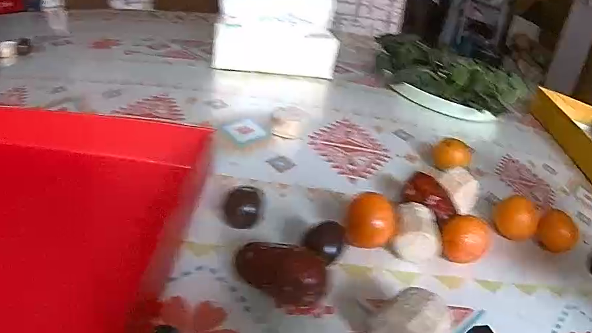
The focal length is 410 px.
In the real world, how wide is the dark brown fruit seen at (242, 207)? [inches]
About 0.9 in.
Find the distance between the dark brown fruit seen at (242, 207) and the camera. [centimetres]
Somewhere near 22.7 cm.
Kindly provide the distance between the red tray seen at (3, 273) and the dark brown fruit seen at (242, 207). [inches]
Around 5.7 in, point to point.
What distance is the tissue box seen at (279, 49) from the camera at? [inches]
About 16.4 in.
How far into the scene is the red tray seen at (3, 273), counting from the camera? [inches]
It's roughly 6.7 in from the lens.
